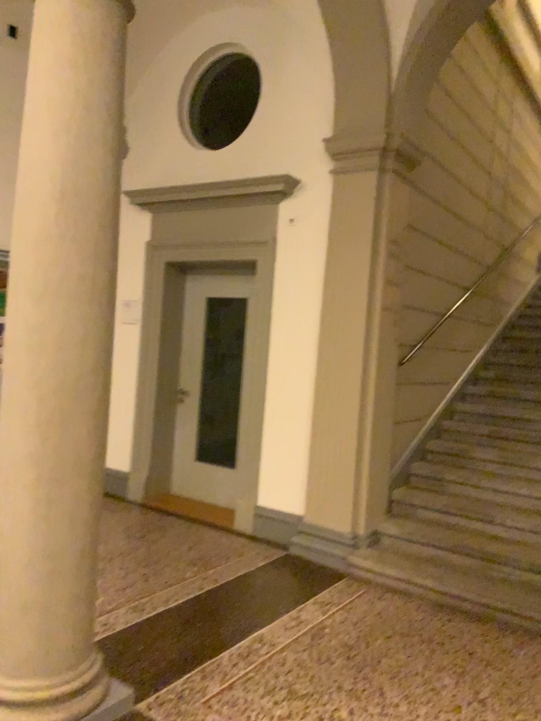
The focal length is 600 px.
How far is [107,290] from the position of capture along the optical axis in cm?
221

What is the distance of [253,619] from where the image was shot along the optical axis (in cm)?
316

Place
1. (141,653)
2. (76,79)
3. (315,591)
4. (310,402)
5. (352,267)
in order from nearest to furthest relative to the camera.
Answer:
(76,79) < (141,653) < (315,591) < (352,267) < (310,402)

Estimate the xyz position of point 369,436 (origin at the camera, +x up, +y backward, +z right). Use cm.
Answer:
(-59, -420, 70)

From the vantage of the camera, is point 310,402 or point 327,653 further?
point 310,402

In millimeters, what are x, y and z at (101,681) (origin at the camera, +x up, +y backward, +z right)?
(-1266, -2309, -646)

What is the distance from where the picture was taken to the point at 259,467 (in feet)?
15.5

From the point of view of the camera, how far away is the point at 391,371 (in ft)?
14.3

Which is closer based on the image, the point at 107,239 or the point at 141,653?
the point at 107,239

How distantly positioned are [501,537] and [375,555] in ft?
2.74

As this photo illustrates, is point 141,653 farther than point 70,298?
Yes

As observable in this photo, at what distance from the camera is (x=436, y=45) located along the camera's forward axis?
399 centimetres

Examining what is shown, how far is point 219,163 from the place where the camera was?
4863 mm

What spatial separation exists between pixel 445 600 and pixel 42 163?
124 inches

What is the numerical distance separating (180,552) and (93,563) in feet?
6.23

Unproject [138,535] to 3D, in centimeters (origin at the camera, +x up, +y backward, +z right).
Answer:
(-135, -444, -97)

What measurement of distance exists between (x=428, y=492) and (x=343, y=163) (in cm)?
248

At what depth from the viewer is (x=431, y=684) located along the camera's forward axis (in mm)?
2684

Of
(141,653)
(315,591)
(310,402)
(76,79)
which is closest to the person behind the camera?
(76,79)

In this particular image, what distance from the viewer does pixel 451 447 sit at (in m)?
4.97

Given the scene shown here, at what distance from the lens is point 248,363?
490 centimetres

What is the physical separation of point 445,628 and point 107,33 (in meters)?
3.24

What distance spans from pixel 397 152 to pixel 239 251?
1.47 m
